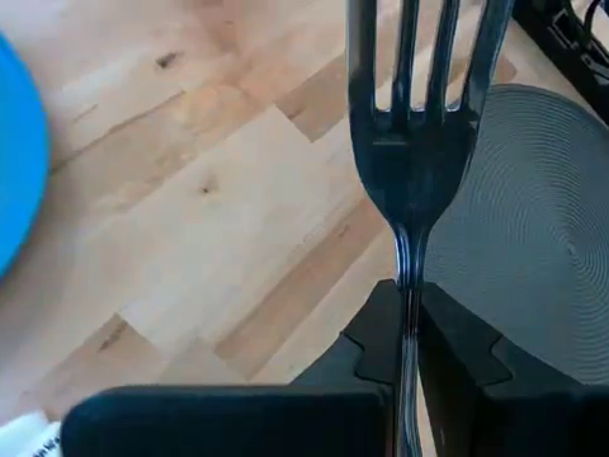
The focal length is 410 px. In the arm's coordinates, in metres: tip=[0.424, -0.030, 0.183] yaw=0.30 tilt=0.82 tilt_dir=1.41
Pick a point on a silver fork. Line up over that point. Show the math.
Silver fork: pixel (409, 127)
Where the gripper would land: (261, 355)
Gap right in the picture ≈ -0.012 m, ignoring height (the point only appears right of the landing spot because of the viewpoint)
Gap up in the picture ≈ 0.037 m
Picture right, in the arm's axes = (cos(yaw), sin(yaw)) = (cos(0.30), sin(0.30)) = (0.955, 0.296)
Picture up, in the arm's axes = (-sin(yaw), cos(yaw)) = (-0.296, 0.955)
Move = gap right × picture right + gap up × picture up = -0.012 × (0.955, 0.296) + 0.037 × (-0.296, 0.955) = (-0.022, 0.032) m
New position = tip + move = (0.424, -0.030) + (-0.022, 0.032) = (0.402, 0.002) m
Distance to move = √((-0.022)² + 0.032²) = 0.039 m
Lined up before moving (within 0.02 m)? 0.039 ≥ 0.02, so no
